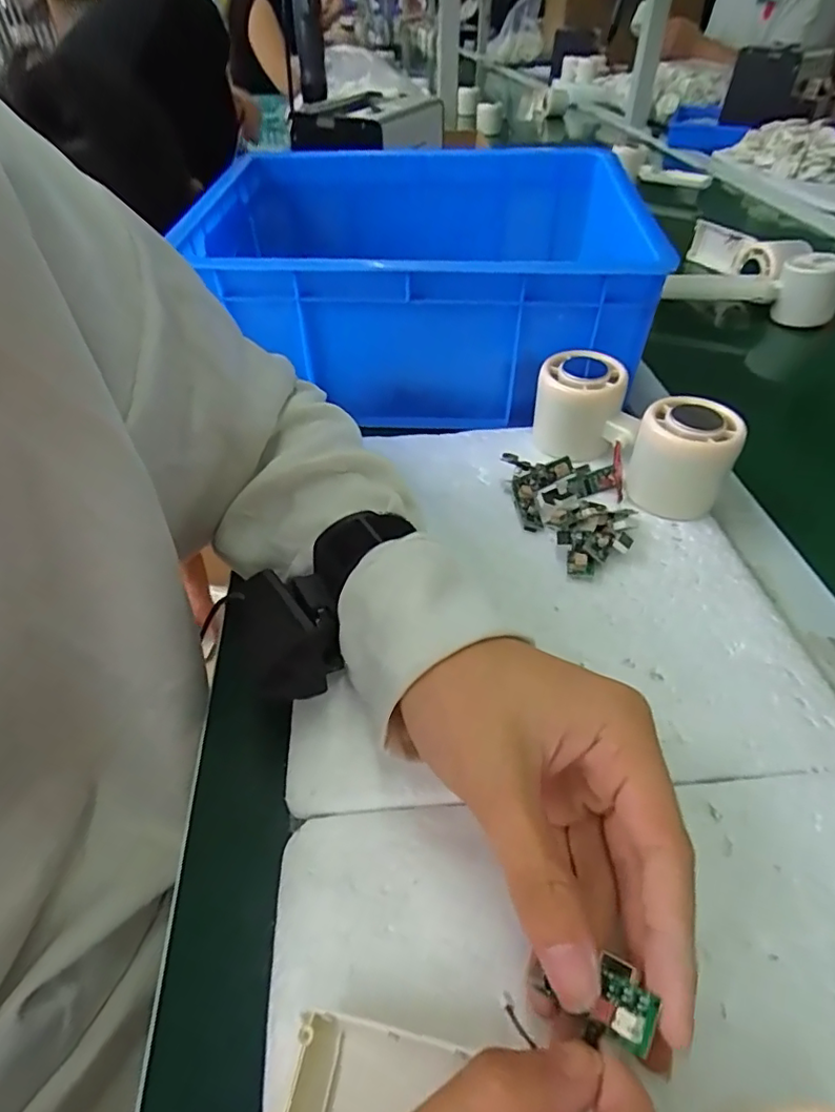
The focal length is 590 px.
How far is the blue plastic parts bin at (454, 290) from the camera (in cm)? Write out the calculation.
Edge pixels: (183, 257), (673, 247)
Physical span ≈ 40.9 cm
Span in pixels = √((673 - 183)² + (257 - 247)²) = 490 px
Distance = focal length · physical span / span in pixels = 590 · 40.9 / 490 = 49.2 cm
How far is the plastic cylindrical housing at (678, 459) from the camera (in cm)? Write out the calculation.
Edge pixels: (703, 399), (663, 519)
Physical span ≈ 7.6 cm
Span in pixels = √((703 - 663)² + (519 - 399)²) = 126 px
Distance = focal length · physical span / span in pixels = 590 · 7.6 / 126 = 35.6 cm
